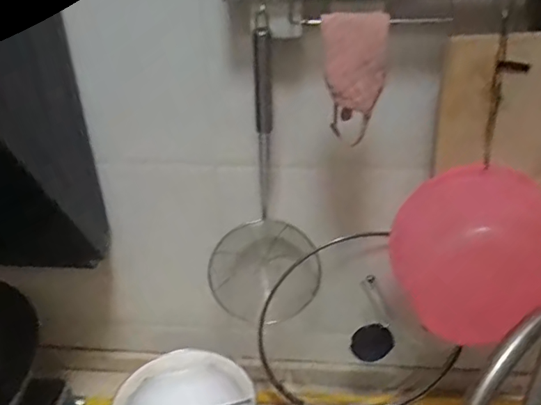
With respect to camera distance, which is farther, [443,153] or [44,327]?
[44,327]

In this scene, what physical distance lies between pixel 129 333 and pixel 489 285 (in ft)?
1.908

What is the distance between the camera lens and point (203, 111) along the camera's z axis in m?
0.673

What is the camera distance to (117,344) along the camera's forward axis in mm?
900

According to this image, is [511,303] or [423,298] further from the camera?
[423,298]

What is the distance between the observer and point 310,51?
59.6 cm

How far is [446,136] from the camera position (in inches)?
24.80

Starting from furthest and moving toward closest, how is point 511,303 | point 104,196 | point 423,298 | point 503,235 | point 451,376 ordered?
point 451,376, point 104,196, point 423,298, point 511,303, point 503,235

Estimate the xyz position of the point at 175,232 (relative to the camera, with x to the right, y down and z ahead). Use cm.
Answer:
(-13.9, 4.3, 76.8)

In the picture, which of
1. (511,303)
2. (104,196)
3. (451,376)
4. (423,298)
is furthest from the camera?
(451,376)

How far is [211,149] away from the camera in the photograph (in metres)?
0.693

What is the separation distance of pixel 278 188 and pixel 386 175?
154 millimetres

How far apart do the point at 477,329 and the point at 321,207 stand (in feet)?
0.832

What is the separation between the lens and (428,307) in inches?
26.68

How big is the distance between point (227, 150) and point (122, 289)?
12.75 inches

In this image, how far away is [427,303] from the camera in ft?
2.220

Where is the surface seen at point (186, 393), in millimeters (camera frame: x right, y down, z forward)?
(-121, 276, 755)

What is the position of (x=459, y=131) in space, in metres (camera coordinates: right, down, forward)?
(0.220, -0.083, 0.614)

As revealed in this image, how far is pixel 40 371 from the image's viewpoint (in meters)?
0.903

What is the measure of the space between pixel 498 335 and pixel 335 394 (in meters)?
0.304

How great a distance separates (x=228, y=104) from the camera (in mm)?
649

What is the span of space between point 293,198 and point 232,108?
16.6 cm

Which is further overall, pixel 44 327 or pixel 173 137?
pixel 44 327
